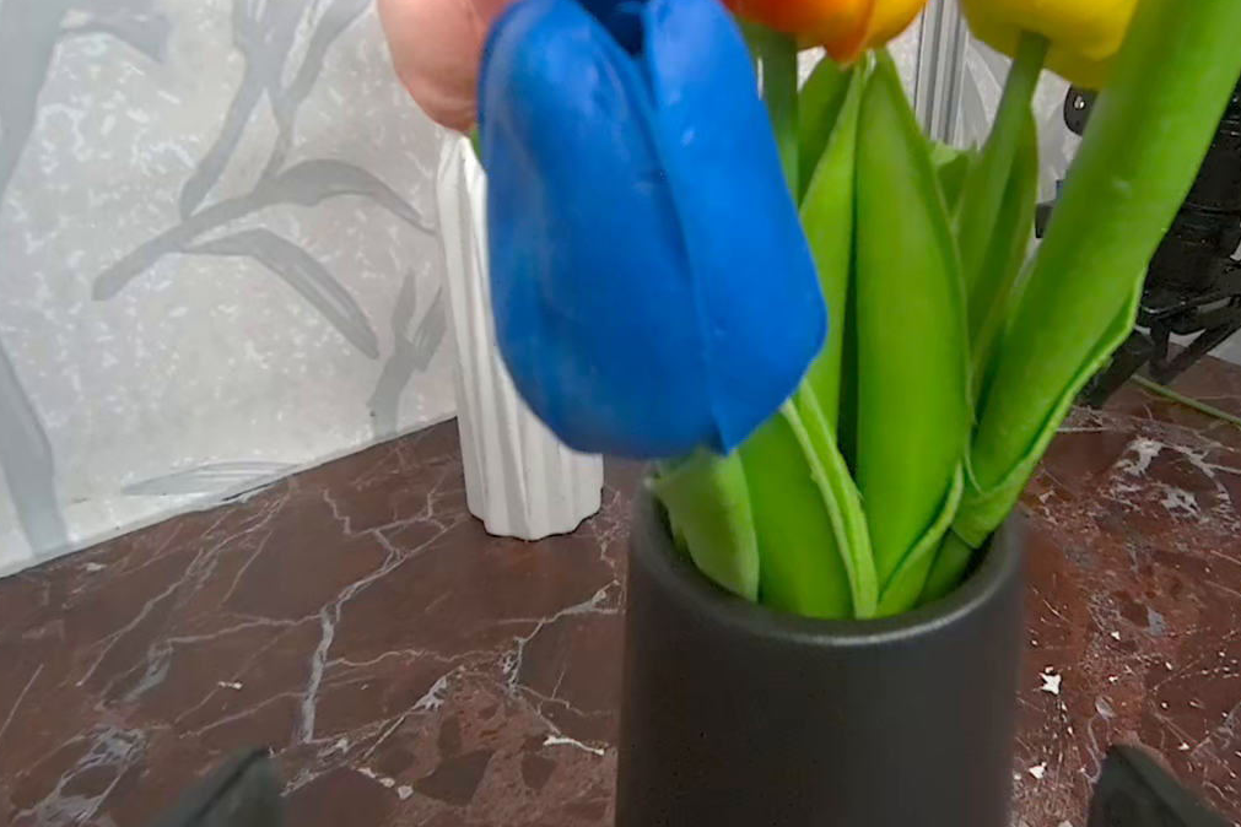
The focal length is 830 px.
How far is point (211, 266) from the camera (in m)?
0.521
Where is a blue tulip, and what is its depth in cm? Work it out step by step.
Location: (661, 318)
Opposite edges: (489, 249), (778, 161)
Apparent size = √((778 − 489)² + (249 − 161)²) = 302 px
Real size ≈ 2.7 cm
Depth = focal length × real size ÷ apparent size = 830 × 2.7 ÷ 302 = 7.4 cm
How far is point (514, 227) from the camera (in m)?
0.073
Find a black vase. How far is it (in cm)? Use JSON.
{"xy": [816, 742], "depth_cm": 12.7}
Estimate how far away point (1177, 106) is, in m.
0.100
